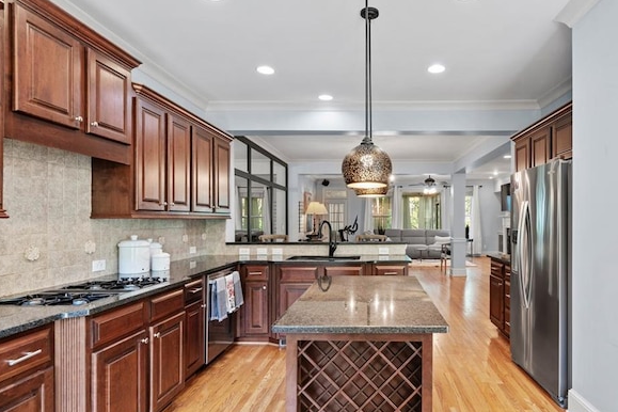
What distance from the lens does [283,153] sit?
27.2ft

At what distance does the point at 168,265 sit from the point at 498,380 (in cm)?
295

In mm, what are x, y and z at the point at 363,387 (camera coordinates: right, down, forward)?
(286, 956, 2016)

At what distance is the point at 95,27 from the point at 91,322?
6.90 feet

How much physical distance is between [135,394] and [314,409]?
1.08 meters

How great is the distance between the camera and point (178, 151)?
3376 mm

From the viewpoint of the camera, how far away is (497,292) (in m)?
4.38

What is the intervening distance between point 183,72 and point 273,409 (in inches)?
120

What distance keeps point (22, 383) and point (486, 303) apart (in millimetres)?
5981

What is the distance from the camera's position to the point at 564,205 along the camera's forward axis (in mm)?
2748

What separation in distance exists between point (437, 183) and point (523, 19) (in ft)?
34.7

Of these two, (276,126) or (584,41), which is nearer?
(584,41)

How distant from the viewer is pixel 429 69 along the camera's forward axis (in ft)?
11.6

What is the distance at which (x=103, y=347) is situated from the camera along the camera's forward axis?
1992 millimetres

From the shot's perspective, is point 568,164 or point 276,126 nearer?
point 568,164

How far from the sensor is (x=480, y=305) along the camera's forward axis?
19.3 ft

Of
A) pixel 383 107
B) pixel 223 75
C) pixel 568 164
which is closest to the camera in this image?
pixel 568 164

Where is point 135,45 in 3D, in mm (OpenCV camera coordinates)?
(-1411, -1303, 3119)

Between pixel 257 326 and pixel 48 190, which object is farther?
pixel 257 326

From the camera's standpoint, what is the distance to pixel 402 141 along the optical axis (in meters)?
6.94

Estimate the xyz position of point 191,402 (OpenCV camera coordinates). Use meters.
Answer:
(-0.87, 1.45, 2.83)

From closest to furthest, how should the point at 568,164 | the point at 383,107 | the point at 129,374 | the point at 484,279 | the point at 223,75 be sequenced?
the point at 129,374, the point at 568,164, the point at 223,75, the point at 383,107, the point at 484,279

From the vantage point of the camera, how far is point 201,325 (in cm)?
323
